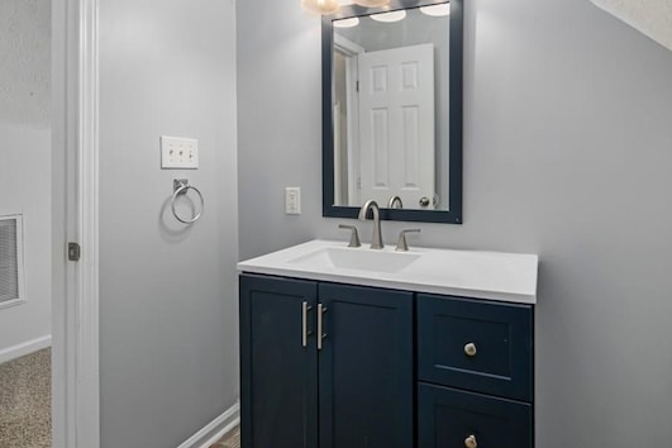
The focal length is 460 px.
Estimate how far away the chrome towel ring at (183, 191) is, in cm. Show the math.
Opposite edges: (186, 179), (186, 225)
Real size ~ 18.1 cm
Apparent size = 225 - 179 = 46 px
Distance from the camera = focal length * real size / apparent size = 460 * 18.1 / 46 = 181.0 cm
